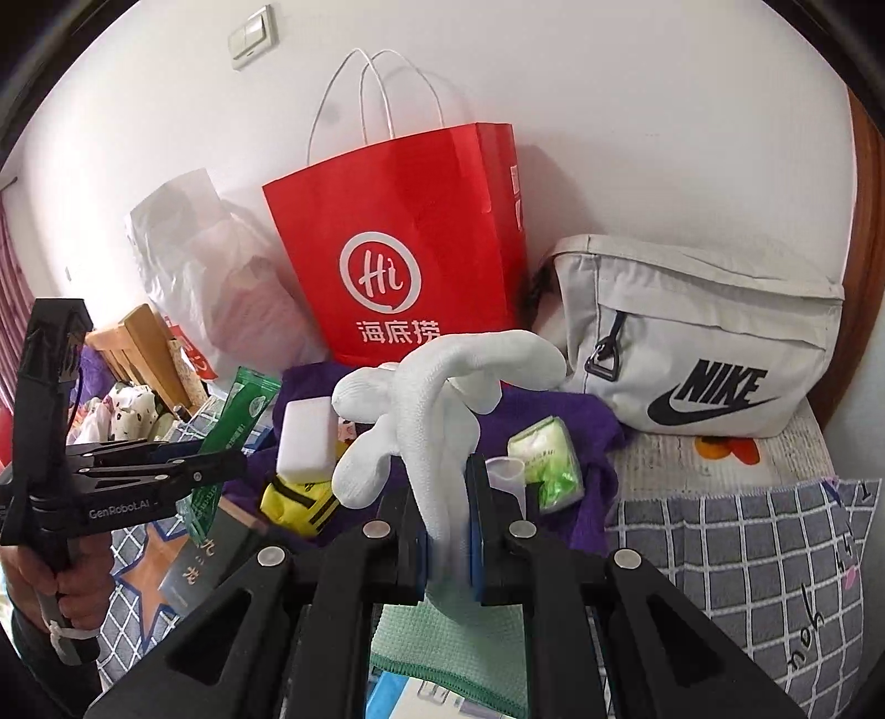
Operator: How wide is the plastic-wrapped green tissue pack at 545,448 from the gripper's point of view (millimetres)? A rough figure will do.
Robot: Approx. 43 millimeters
Operator: Find the distance between the plastic-wrapped green tissue pack at 545,448 and the mint woven cloth at 474,655. Use millimetres. A rough figure will do.
Robot: Approx. 196 millimeters
